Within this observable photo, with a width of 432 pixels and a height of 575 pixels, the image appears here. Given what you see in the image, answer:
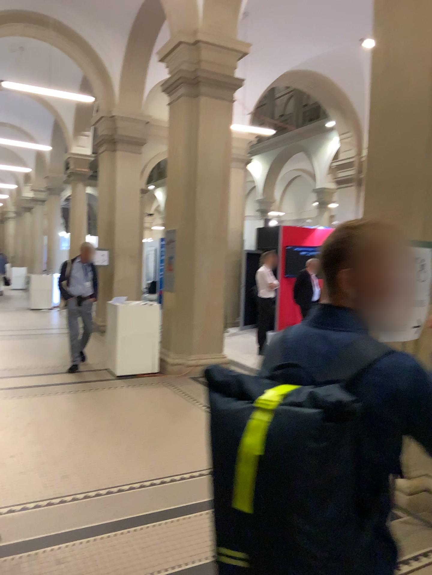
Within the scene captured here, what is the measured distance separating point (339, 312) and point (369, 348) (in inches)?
4.8

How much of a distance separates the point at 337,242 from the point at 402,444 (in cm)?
51

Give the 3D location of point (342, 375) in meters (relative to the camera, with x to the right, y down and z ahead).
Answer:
(0.28, 0.20, 1.08)

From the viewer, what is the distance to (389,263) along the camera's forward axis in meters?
1.15

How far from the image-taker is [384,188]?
11.4 ft

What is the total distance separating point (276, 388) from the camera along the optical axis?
3.49 feet

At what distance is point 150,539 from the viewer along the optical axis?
110 inches

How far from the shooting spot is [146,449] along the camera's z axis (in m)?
4.08

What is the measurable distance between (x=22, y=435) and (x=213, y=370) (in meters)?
3.70

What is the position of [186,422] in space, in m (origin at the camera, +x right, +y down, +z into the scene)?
(-0.30, 1.37, 4.80)

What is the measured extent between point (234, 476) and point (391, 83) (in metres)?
3.24

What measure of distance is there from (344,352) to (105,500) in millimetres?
2680

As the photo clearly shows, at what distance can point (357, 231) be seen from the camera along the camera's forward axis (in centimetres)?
116

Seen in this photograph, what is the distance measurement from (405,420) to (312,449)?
29 centimetres

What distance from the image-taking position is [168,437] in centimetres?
435

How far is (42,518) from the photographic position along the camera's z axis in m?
2.97

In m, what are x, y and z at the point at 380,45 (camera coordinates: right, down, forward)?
(1.17, -1.74, 3.44)

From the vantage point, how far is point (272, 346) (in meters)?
1.25
